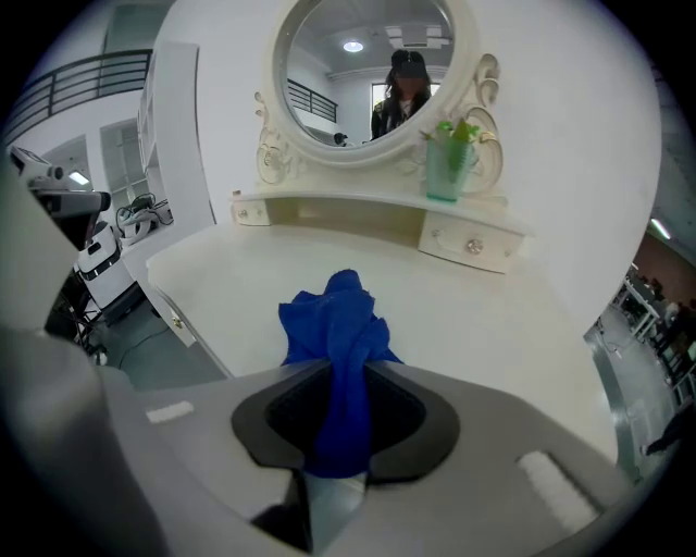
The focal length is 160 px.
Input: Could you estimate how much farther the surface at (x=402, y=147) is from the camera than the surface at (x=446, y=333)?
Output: My estimate is 12.2 cm.
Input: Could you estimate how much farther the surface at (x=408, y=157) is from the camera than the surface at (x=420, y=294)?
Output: My estimate is 8.6 cm.
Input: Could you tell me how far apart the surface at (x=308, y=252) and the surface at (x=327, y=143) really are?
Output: It comes to 30.0 cm.
